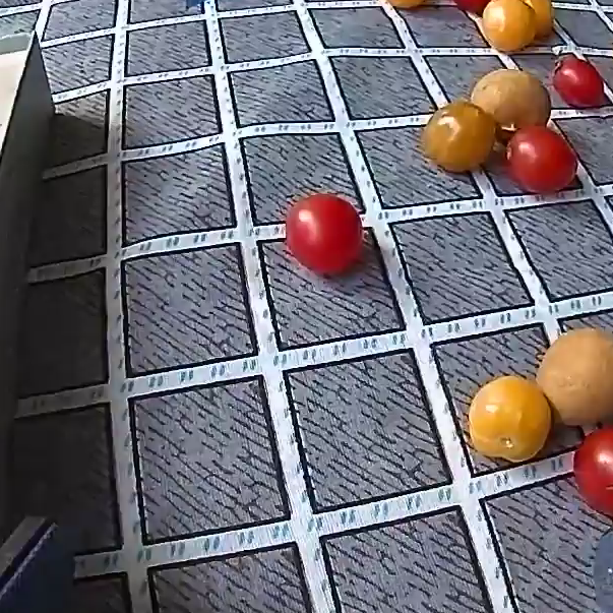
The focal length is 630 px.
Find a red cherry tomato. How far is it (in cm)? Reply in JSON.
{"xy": [320, 224], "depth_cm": 16.4}
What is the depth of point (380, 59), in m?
0.230
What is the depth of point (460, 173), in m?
0.200
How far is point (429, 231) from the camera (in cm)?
18.5
